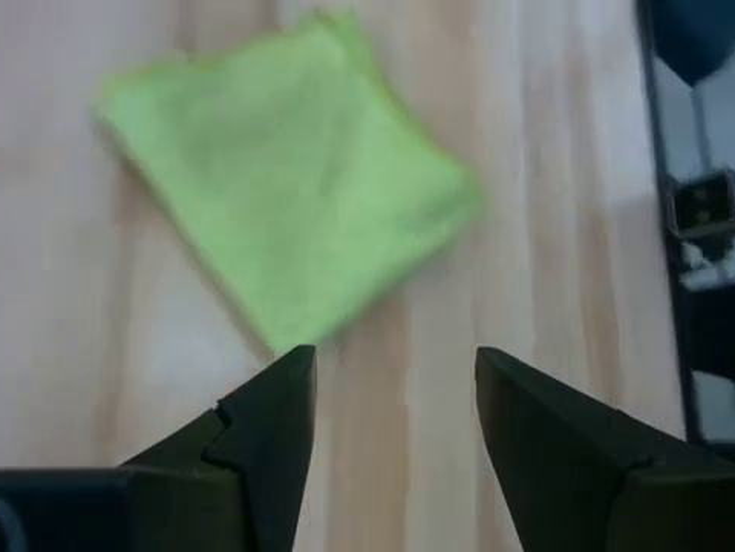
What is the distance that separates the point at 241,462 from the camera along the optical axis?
59 millimetres

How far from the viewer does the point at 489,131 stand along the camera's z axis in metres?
0.330

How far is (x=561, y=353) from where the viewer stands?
31.8 centimetres

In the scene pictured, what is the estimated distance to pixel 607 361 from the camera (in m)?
0.336

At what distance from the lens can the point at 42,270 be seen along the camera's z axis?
0.640ft

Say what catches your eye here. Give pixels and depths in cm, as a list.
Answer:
- towel [294, 184]: 25.5 cm

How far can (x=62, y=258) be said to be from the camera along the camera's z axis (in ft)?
0.653

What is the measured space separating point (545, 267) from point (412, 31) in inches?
6.86

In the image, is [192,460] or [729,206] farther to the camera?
[729,206]

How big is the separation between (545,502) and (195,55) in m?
0.250

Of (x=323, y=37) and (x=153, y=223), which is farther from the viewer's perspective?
(x=323, y=37)

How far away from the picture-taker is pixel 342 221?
0.853 ft

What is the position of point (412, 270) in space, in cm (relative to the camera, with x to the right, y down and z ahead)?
(2.5, -0.3, 27.9)

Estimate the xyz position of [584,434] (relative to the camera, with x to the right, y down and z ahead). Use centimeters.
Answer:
(2.9, 2.1, 6.7)

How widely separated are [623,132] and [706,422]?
22.9 centimetres

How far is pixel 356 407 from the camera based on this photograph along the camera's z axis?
24.6 centimetres

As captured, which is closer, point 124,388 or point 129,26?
point 124,388

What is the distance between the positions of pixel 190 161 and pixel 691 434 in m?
0.380
